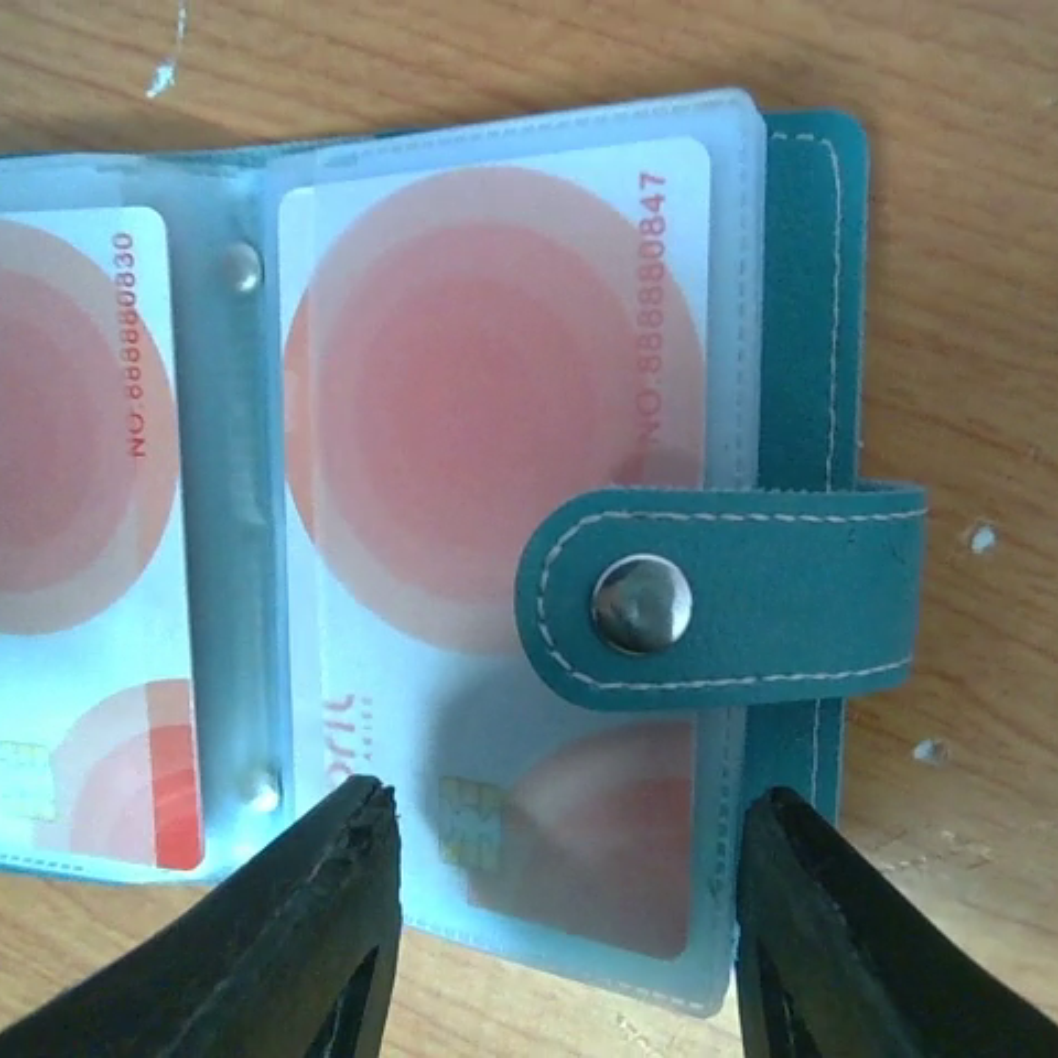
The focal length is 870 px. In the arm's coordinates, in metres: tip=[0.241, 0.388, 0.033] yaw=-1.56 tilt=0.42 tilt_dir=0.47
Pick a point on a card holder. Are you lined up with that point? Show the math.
Card holder: pixel (578, 772)
Going straight down, the gripper lands at: (579, 818)
Offset right in the picture ≈ 0.000 m
Offset up in the picture ≈ 0.006 m
Picture right, in the arm's axes = (cos(yaw), sin(yaw)) = (cos(-1.56), sin(-1.56)) = (0.011, -1.000)
Picture up, in the arm's axes = (-sin(yaw), cos(yaw)) = (1.000, 0.011)
Move = offset right * picture right + offset up * picture up = 0.000 * (0.011, -1.000) + 0.006 * (1.000, 0.011) = (0.006, 0.000) m
New position = tip + move = (0.241, 0.388) + (0.006, 0.000) = (0.247, 0.388) m
Distance to move = sqrt(0.006^2 + 0.000^2) = 0.006 m
Lined up (within 0.02 m)? 0.006 < 0.02, so yes
